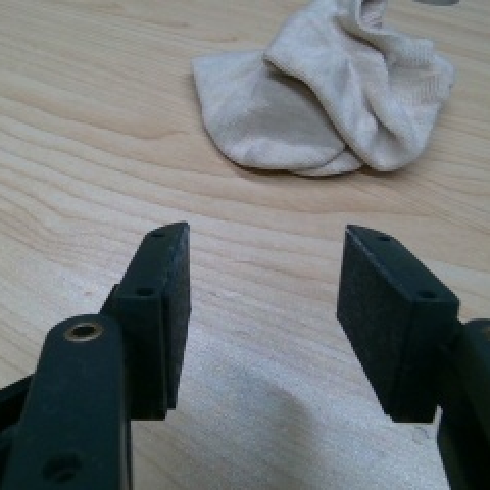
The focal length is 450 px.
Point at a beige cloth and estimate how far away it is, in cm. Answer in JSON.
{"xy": [321, 105], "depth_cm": 17.8}
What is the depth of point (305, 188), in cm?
18.0
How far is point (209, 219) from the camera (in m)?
0.166
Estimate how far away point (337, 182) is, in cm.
18.4
